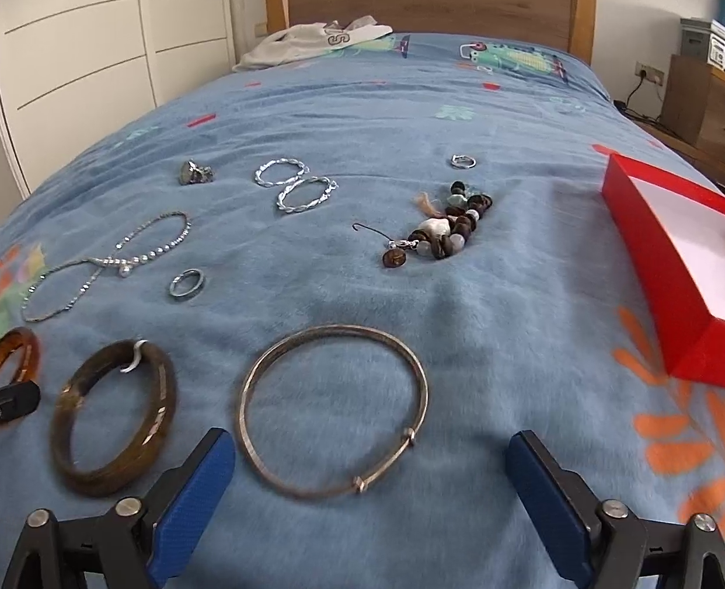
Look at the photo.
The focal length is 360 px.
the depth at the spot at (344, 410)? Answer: 11.8 cm
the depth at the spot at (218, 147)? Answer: 33.6 cm
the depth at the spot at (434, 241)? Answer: 17.8 cm
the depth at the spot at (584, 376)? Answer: 11.9 cm
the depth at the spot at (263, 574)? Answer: 7.8 cm
